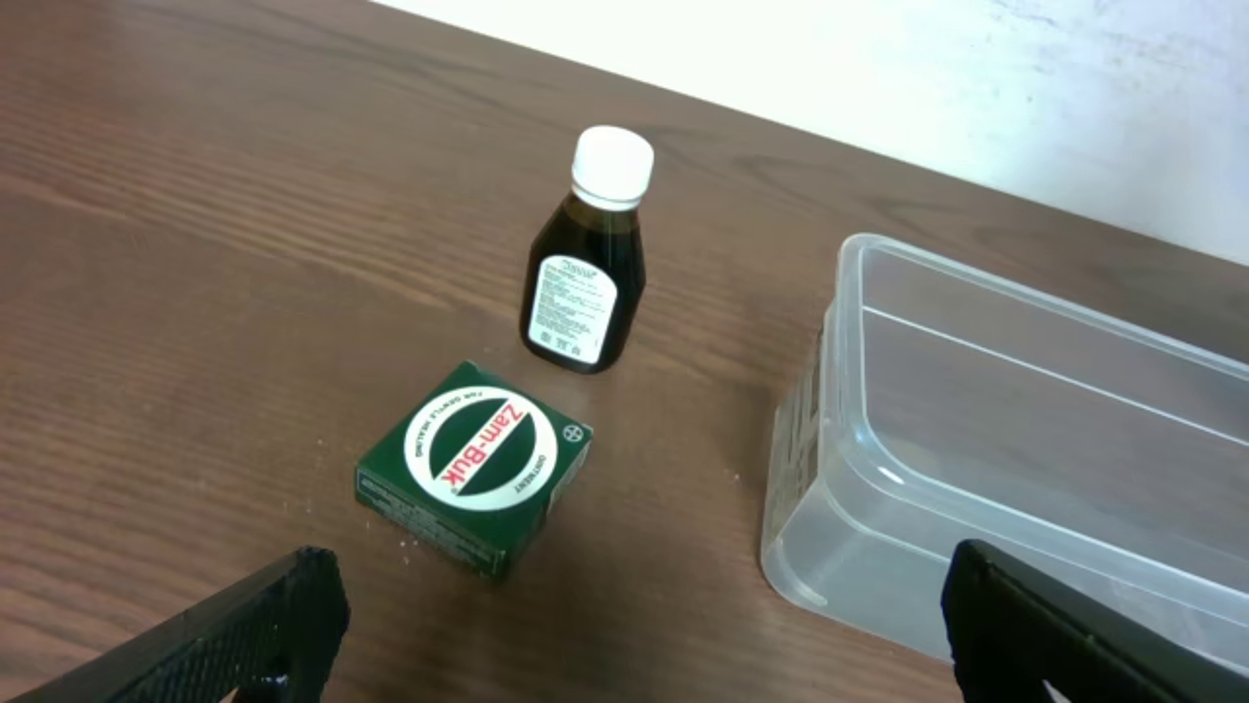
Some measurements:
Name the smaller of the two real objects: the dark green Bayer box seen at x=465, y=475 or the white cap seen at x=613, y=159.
the white cap
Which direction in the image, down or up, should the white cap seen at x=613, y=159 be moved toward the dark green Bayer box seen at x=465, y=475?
down
